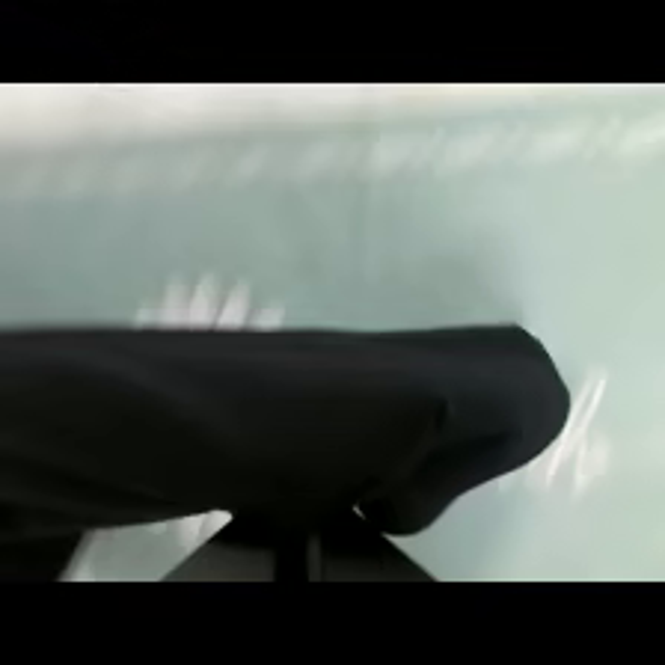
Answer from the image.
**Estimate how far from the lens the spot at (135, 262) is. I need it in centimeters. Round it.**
Around 37cm

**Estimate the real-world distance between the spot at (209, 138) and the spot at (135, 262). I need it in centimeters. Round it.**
Around 8cm

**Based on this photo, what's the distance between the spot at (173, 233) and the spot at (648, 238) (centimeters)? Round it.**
Around 22cm

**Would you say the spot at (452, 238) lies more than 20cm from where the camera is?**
Yes

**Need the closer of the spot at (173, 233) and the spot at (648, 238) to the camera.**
The spot at (648, 238)

